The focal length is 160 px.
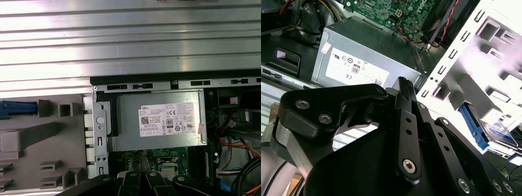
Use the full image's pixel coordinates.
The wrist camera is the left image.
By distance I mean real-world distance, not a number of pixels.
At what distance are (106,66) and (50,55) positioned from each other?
0.135 meters

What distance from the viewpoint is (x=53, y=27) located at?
0.381 metres

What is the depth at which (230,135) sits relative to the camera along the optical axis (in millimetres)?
339

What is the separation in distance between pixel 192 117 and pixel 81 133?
25.3 centimetres

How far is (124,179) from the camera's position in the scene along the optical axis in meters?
0.104

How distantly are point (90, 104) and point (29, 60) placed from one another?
17.9 centimetres

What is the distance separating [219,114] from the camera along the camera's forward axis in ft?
1.198

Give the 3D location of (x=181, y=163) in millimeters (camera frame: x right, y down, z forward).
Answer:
(112, 140, 354)

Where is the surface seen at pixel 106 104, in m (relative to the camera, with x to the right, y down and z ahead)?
(-0.032, 0.007, 0.208)

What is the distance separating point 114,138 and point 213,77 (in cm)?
15.7

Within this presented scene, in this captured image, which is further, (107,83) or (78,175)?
(78,175)

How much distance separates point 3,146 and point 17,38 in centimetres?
27.5

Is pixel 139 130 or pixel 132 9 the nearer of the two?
pixel 139 130

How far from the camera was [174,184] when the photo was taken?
10.0 cm

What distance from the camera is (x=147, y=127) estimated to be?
22.1cm

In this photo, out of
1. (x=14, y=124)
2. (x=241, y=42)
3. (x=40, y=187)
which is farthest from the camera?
(x=241, y=42)

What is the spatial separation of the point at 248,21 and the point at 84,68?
41.5 cm

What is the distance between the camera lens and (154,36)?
0.386 metres

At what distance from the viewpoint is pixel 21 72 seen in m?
0.376

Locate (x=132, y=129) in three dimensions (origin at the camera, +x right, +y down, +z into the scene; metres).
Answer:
(0.003, 0.040, 0.221)

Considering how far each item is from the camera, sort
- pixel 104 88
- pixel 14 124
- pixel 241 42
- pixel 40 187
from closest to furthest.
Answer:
pixel 104 88
pixel 40 187
pixel 14 124
pixel 241 42

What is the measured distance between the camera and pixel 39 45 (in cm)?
37.9

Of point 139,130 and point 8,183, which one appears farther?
point 8,183
